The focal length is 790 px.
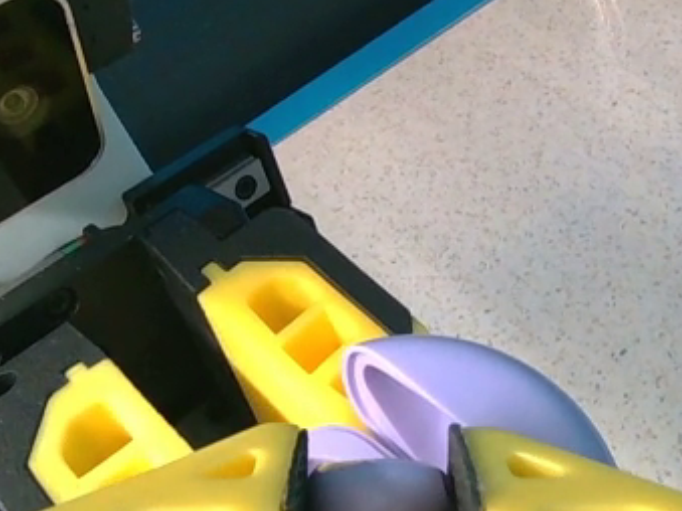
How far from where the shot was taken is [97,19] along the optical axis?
5.34 inches

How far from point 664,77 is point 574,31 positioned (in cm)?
11.4

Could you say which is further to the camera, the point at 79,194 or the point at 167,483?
the point at 79,194

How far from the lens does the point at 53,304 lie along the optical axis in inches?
6.04

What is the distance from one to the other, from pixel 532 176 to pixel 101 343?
49.4cm

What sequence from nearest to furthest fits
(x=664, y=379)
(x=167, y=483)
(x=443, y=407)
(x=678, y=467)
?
(x=167, y=483) → (x=443, y=407) → (x=678, y=467) → (x=664, y=379)

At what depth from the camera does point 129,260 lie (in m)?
0.16

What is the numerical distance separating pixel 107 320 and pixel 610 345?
0.40m

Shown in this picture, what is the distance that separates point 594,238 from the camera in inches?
21.47

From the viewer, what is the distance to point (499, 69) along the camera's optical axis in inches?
27.90

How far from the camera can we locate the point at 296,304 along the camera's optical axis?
145mm

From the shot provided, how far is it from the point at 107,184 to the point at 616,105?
0.54 meters

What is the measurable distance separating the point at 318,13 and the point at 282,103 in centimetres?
10.1

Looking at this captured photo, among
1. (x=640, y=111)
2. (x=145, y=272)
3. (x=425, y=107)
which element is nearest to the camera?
(x=145, y=272)

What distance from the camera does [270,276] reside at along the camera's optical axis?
145 mm

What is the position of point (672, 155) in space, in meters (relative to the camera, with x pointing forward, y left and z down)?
(0.567, -0.245, -0.073)

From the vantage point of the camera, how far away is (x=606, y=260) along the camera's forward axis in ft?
1.74

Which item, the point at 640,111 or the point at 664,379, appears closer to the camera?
the point at 664,379

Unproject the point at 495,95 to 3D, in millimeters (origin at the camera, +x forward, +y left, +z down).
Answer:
(687, -138, -143)

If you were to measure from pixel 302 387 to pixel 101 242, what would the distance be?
0.176 feet

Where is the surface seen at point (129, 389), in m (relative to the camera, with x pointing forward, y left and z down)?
(0.133, 0.035, 0.022)

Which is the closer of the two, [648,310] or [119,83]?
[648,310]

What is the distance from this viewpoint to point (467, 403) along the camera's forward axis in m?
0.10
